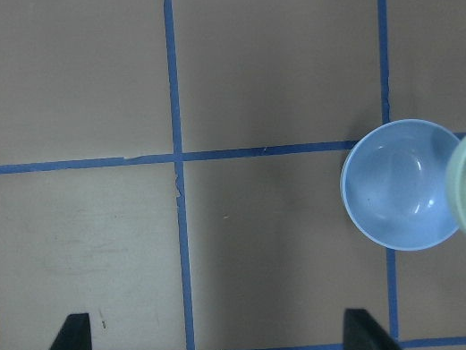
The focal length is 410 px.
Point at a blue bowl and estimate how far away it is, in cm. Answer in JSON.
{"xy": [393, 194], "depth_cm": 47.2}
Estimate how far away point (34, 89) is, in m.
0.485
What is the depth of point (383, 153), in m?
0.465
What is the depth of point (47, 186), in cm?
49.1
